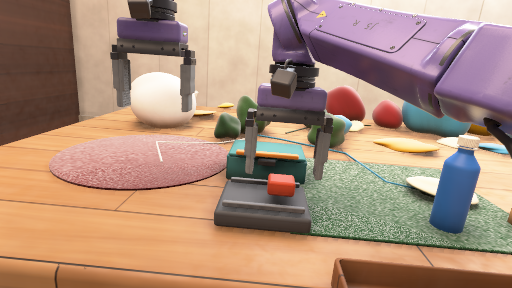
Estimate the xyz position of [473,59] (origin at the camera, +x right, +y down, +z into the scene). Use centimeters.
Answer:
(14.6, -5.7, 19.8)

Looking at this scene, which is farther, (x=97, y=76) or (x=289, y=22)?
(x=97, y=76)

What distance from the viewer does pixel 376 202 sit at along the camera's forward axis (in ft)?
1.737

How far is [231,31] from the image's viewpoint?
1824mm

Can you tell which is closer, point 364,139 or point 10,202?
point 10,202

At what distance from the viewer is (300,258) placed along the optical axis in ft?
1.207

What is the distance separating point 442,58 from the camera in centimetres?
21.6

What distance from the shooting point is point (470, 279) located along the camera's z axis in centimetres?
31.3

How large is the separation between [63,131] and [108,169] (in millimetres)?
385

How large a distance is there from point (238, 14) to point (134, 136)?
1.255 meters

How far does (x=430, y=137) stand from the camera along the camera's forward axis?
1143 mm

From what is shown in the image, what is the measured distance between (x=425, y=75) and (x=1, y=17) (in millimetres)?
1850

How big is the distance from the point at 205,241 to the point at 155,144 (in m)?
0.453

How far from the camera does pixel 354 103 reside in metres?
1.186

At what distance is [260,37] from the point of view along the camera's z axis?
5.983ft

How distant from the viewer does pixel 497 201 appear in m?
0.586

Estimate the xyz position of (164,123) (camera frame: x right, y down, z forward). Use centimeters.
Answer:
(-29.5, -6.6, 94.7)

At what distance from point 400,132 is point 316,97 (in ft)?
3.101

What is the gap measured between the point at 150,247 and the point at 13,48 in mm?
1653

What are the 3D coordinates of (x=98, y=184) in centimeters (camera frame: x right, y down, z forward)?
(-27.8, 7.1, 51.8)

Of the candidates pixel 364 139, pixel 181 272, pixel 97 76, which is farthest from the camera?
pixel 97 76

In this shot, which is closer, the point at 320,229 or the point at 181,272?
the point at 181,272

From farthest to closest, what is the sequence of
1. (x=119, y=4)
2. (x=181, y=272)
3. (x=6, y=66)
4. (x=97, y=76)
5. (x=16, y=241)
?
(x=97, y=76)
(x=119, y=4)
(x=6, y=66)
(x=16, y=241)
(x=181, y=272)
